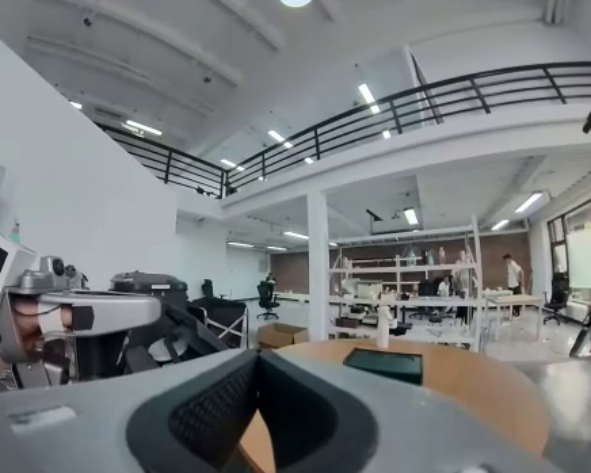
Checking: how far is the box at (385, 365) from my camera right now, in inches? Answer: It's roughly 22.1 in from the lens.
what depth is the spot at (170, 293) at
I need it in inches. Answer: I'd estimate 47.4 in.
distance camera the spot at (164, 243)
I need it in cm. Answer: Approximately 189.9 cm.
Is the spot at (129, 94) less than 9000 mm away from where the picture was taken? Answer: Yep.
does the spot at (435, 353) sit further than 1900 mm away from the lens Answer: Nope.
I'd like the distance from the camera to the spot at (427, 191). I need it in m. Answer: Close to 3.447 m.
